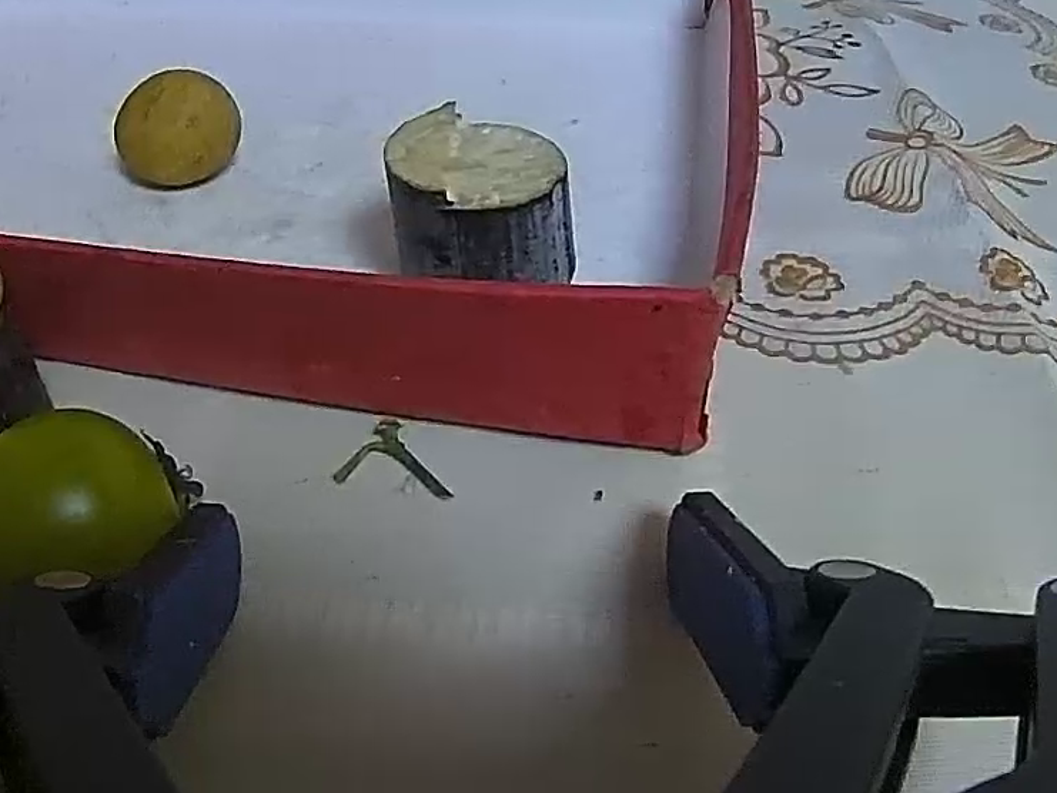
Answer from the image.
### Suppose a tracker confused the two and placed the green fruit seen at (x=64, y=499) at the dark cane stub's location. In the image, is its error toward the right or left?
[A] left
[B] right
[B]

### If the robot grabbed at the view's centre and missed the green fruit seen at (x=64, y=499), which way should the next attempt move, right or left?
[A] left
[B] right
[A]

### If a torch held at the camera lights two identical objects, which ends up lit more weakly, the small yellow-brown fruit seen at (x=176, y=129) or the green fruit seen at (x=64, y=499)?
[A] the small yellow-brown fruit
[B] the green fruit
[A]

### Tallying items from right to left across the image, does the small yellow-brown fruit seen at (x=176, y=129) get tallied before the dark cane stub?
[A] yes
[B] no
[B]

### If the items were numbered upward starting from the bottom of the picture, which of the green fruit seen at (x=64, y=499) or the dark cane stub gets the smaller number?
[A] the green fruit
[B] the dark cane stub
[A]

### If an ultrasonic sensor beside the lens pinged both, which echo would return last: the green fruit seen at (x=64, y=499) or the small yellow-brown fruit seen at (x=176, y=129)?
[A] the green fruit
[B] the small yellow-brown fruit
[B]

